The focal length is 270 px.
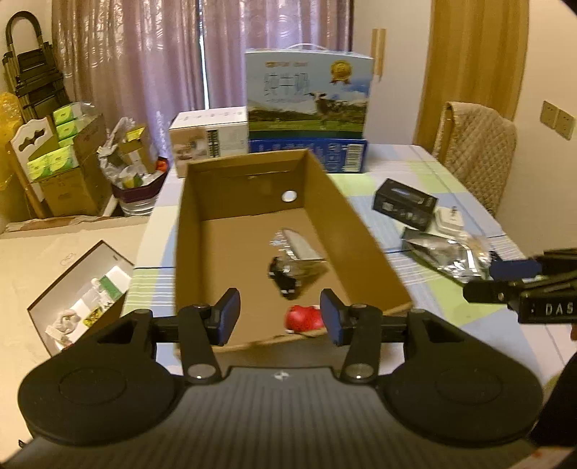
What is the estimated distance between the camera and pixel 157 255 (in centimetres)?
43.3

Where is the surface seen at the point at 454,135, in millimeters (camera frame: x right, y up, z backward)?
(574, 307, -718)

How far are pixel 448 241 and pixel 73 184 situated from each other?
4.151 ft

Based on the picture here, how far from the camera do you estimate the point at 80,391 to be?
4.1 cm

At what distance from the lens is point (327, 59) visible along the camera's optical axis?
467 mm

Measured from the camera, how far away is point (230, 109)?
2.041 feet

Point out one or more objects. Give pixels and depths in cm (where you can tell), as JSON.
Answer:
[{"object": "black box", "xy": [404, 204], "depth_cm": 48.4}, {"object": "white charger", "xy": [449, 220], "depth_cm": 46.8}, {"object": "clear plastic packet", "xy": [299, 247]}, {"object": "open cardboard box", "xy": [364, 235], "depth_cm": 29.9}, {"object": "milk carton case", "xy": [310, 90], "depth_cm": 51.2}, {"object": "padded chair", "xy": [476, 144], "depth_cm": 73.7}]

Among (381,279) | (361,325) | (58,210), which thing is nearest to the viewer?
(361,325)

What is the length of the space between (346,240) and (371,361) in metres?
0.299

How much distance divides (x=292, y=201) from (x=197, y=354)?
0.462m

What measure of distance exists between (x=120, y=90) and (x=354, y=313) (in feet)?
5.919

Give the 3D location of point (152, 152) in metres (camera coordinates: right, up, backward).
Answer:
(-0.591, 0.351, -1.106)

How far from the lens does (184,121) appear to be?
0.572 meters

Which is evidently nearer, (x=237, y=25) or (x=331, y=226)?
(x=331, y=226)

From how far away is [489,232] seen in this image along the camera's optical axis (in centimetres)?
48.0

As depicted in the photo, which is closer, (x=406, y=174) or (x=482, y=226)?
(x=482, y=226)

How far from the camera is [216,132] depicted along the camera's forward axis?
56.2 cm

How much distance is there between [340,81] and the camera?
1.637 ft
